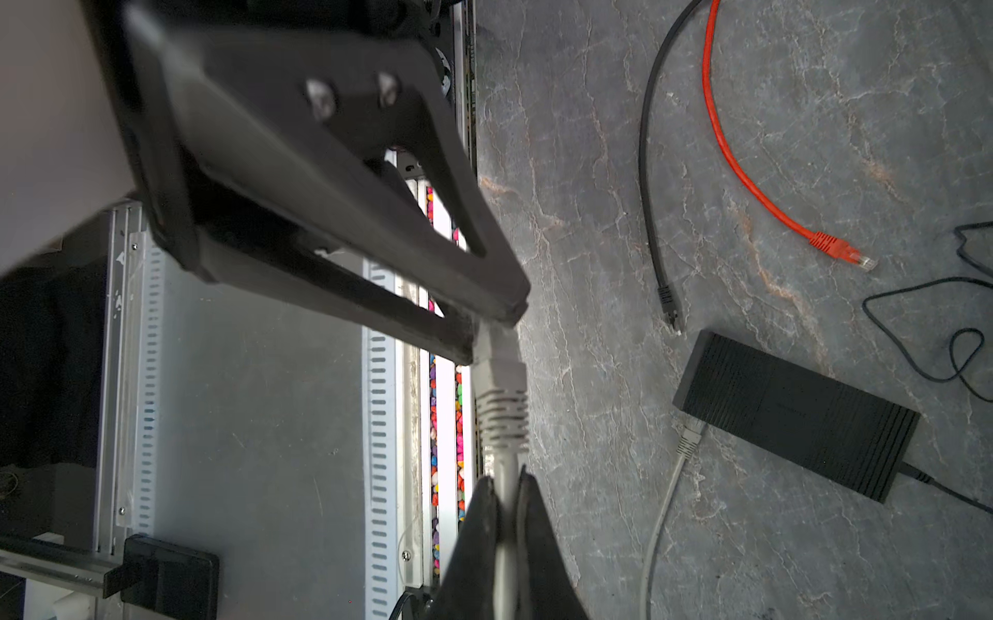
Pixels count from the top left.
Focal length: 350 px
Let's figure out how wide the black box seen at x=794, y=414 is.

Close to 6.4 cm.

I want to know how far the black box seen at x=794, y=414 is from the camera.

It's roughly 26.2 cm from the lens.

